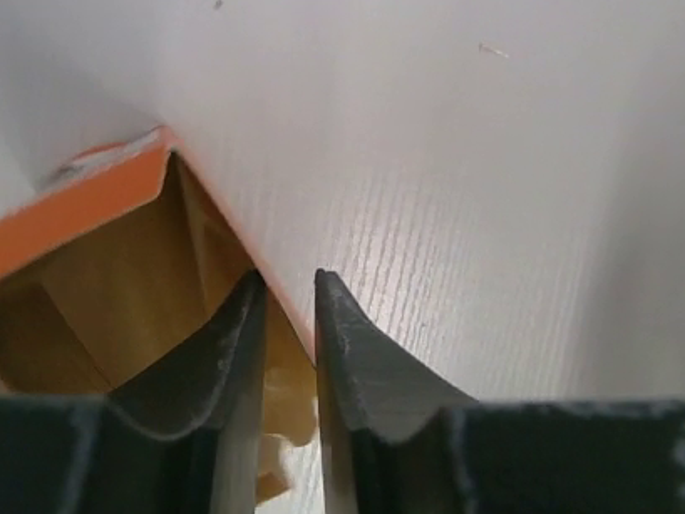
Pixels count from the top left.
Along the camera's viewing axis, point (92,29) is 217 millimetres out.
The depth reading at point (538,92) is 268 millimetres.
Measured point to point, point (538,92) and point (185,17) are 143 millimetres apart.
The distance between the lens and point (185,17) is 224 millimetres.
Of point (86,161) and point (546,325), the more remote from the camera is point (546,325).
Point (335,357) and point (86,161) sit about 162 millimetres from each other.
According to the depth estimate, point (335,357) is 98 millimetres from the camera.
